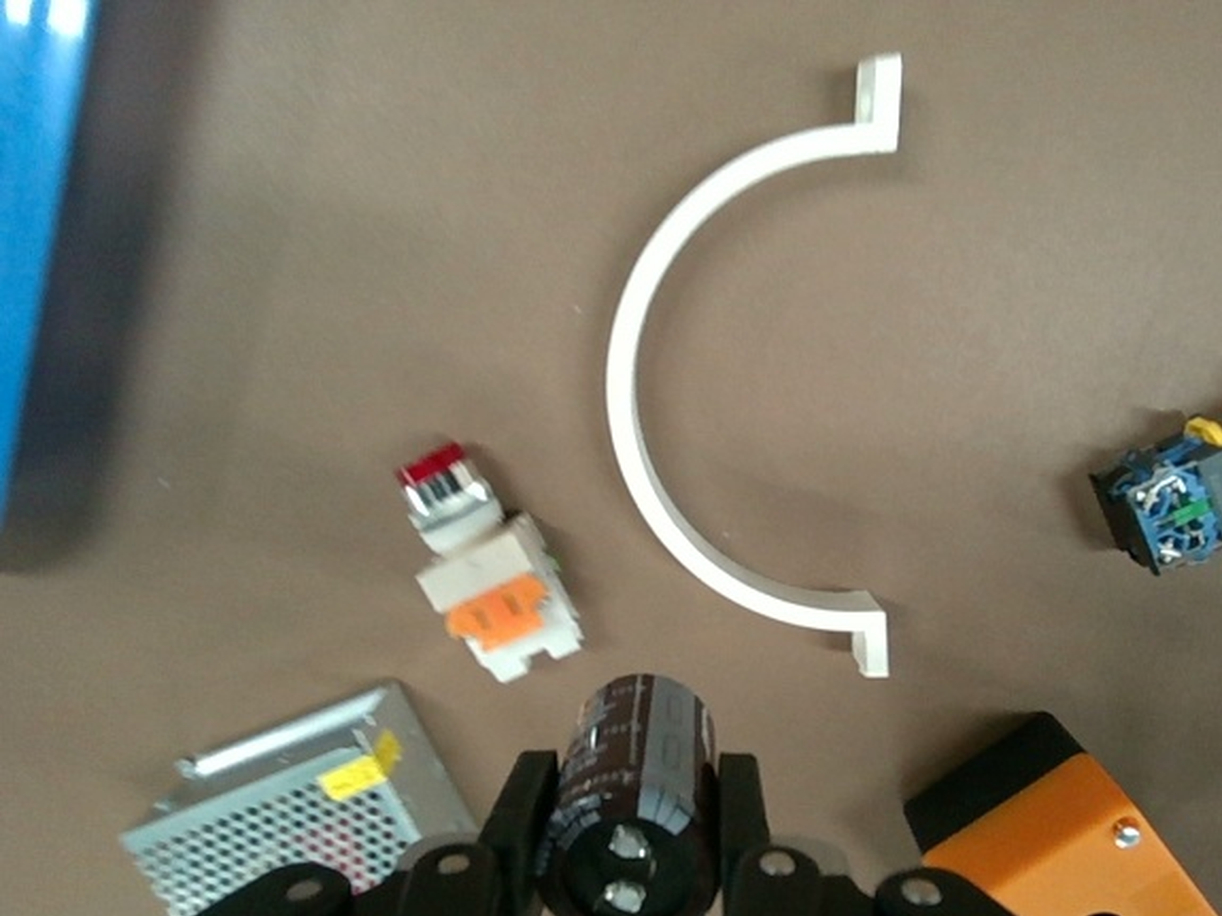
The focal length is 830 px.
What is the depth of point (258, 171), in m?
0.264
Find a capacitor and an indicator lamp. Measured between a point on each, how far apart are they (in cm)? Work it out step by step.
Capacitor: at (638, 736), depth ≈ 15.1 cm
Indicator lamp: at (489, 583), depth ≈ 27.0 cm
Gap in the image plane ≈ 5.9 cm
Depth gap = 27.0 − 15.1 = 11.9 cm
Straight-line distance = √(gap in the image plane² + depth gap²) = √(5.9² + 11.9²) = 13.3 cm
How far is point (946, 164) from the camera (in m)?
0.264
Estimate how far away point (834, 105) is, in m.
0.260
